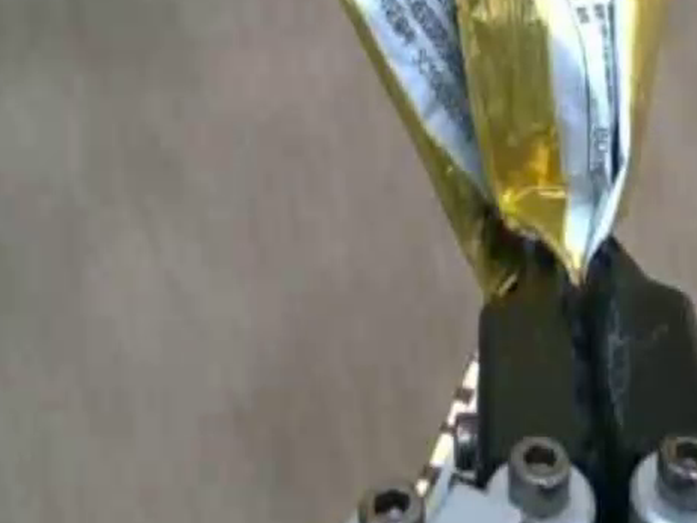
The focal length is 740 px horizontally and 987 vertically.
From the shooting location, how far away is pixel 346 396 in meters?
0.363

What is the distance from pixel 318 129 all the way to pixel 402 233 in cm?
6.8

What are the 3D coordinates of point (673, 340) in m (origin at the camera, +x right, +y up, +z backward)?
(0.050, -0.009, -0.106)

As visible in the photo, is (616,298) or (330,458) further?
(330,458)

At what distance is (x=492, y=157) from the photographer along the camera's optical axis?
120 mm

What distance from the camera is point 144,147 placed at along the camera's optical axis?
1.324 feet

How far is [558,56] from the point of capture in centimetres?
11.4

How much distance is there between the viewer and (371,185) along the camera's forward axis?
1.391 ft

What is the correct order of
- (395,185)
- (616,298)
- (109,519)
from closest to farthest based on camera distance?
(616,298), (109,519), (395,185)

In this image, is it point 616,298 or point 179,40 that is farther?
point 179,40

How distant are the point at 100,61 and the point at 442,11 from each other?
0.333 metres

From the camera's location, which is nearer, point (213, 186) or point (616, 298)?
point (616, 298)

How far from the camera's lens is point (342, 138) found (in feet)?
1.425

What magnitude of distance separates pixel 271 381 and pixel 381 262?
80 mm

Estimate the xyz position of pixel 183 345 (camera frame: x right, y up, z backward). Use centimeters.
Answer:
(-7.2, -2.9, -35.9)

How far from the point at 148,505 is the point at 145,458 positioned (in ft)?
0.051

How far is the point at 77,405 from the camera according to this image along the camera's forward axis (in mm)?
338

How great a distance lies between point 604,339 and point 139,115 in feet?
1.123

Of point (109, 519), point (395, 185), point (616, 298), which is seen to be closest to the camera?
point (616, 298)

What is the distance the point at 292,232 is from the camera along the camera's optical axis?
0.399 meters

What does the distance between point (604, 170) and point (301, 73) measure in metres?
0.348

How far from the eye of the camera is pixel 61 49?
41.9cm

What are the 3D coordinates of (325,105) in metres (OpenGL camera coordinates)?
(-0.011, 0.068, -0.443)
